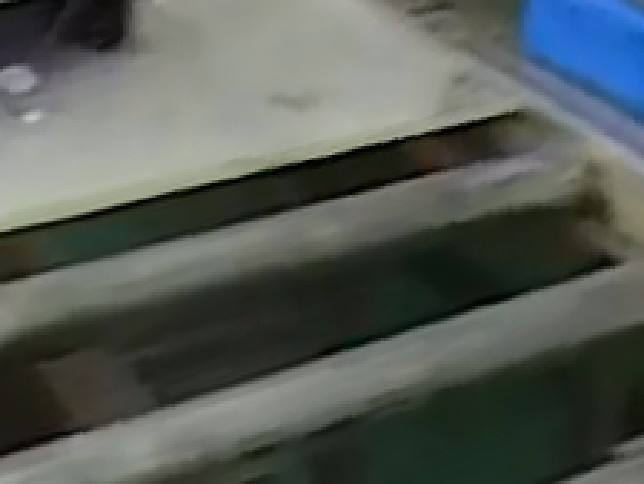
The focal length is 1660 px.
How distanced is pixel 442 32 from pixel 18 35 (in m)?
0.362

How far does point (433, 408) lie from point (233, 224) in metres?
0.184

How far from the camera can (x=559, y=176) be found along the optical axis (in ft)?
3.761

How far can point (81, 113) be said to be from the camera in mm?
1129

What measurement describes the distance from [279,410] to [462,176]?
303 millimetres

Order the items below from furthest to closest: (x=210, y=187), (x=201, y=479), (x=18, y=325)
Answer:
(x=210, y=187) → (x=18, y=325) → (x=201, y=479)

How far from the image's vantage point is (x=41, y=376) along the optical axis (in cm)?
96.6

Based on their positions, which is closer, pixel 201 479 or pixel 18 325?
pixel 201 479

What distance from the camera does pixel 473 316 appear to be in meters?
0.972

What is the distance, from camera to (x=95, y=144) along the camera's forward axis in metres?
1.063

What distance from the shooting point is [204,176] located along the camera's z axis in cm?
107.9

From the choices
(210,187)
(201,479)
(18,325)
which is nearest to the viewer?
(201,479)

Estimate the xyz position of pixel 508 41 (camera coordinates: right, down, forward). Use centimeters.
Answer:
(15.2, -16.3, 135.5)

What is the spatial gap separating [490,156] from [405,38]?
217 millimetres

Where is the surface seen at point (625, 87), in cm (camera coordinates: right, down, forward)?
(21.1, -10.7, 115.6)

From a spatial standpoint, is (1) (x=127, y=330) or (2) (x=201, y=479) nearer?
(2) (x=201, y=479)

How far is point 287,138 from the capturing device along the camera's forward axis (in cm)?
110.7

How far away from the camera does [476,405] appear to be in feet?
3.221

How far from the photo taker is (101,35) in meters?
1.202

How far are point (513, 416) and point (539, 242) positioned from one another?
0.576 feet

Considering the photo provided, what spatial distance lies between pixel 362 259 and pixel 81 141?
0.198m

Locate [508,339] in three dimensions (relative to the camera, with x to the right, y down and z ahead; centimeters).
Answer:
(10.8, 5.7, 96.8)
